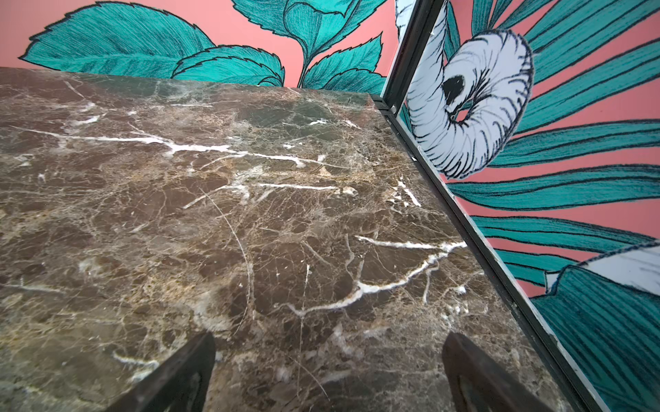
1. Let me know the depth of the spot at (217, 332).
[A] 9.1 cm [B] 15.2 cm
B
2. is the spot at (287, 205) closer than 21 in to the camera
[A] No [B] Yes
B
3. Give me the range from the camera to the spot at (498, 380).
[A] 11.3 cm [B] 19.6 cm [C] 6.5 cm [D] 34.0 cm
C
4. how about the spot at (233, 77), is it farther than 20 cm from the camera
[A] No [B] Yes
B
